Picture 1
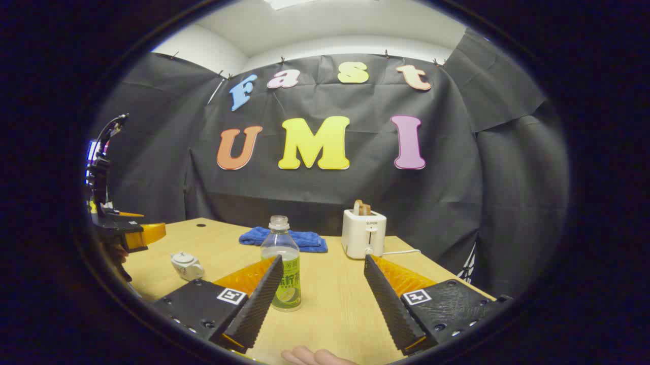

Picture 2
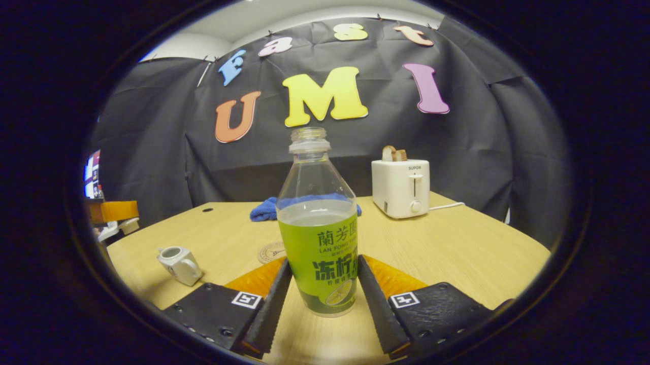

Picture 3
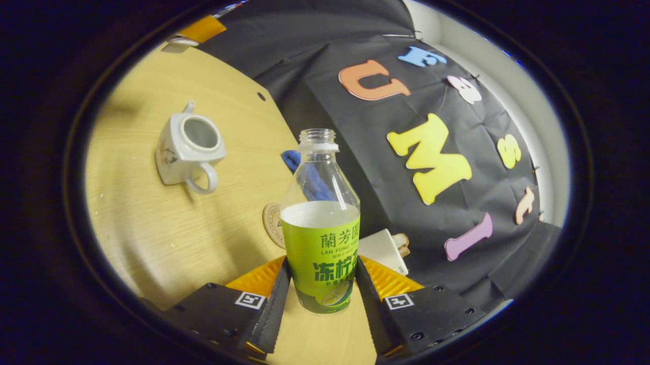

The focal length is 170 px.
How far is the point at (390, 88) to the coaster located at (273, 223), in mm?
829 millimeters.
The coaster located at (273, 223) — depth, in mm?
259 millimeters.
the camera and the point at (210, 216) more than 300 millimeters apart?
Nope.
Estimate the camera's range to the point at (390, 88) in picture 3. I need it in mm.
624 millimeters.
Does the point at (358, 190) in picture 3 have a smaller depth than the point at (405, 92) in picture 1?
Yep.
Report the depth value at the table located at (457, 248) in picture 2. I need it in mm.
206 millimeters.
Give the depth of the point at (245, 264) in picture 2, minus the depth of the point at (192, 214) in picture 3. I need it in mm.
91 millimeters.
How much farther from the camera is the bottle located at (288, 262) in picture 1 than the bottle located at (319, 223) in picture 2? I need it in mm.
110 millimeters.
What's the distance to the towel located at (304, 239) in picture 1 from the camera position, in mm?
593 millimeters.
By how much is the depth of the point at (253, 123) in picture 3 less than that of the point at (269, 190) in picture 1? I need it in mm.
392 millimeters.
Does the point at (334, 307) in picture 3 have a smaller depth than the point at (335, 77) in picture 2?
Yep.
